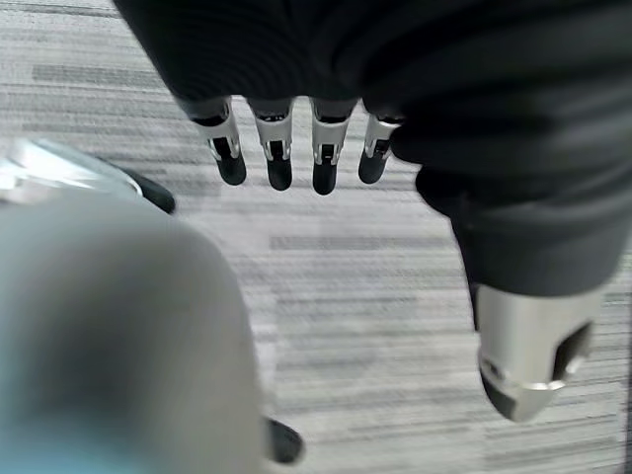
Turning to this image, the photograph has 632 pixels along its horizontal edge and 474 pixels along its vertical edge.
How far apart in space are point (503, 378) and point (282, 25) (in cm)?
9.5

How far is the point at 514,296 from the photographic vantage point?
0.07 metres

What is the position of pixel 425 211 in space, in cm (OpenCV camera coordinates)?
(21.2, -9.0, 64.3)

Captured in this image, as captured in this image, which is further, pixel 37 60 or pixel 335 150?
pixel 37 60

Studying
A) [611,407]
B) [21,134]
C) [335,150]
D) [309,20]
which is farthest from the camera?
[611,407]

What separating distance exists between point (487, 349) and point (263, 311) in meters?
0.55

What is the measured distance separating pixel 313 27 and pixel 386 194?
0.59m

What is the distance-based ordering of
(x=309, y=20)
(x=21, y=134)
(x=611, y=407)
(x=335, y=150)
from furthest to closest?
(x=611, y=407)
(x=21, y=134)
(x=335, y=150)
(x=309, y=20)

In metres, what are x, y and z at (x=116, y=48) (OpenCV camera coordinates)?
(-0.364, -0.364, 0.543)

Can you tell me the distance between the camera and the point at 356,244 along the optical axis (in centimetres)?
62.1

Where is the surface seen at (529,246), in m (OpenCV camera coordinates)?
(0.039, -0.002, 0.059)

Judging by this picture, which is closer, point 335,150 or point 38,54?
point 335,150

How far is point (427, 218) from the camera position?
644mm

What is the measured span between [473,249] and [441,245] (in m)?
0.62

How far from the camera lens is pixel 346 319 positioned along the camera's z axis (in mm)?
622

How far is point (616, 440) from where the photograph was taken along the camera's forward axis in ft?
2.44

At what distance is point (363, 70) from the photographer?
6.1cm

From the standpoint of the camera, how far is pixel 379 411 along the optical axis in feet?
2.10

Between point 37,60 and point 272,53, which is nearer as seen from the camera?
point 272,53

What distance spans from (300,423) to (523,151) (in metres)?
0.67

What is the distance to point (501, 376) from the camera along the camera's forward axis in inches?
3.11

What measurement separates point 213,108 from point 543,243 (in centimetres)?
10.6

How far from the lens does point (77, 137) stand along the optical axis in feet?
1.76
